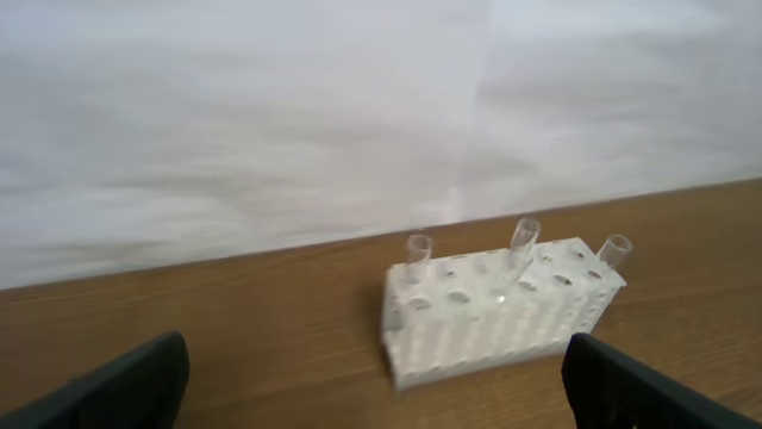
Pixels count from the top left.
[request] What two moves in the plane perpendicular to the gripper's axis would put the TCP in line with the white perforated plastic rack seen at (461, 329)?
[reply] Move 5.9 centimeters to the right and 12.2 centimeters down.
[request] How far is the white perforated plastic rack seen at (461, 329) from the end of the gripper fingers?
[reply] 19.7 centimeters, roughly.
